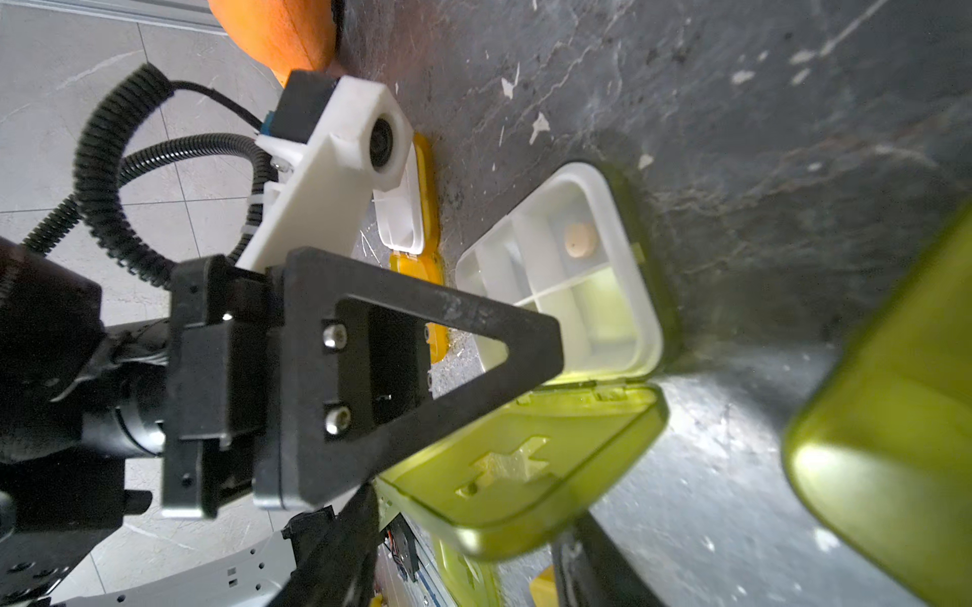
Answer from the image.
If the gripper moves 0.1 m in the direction it points, is it still short of the open pillbox at [568, 274], or not? Yes or no?
No

Tell me whether the open pillbox at [568, 274] is left or right of the end effector. Reply in plain English.
It's right for the open pillbox at [568, 274].

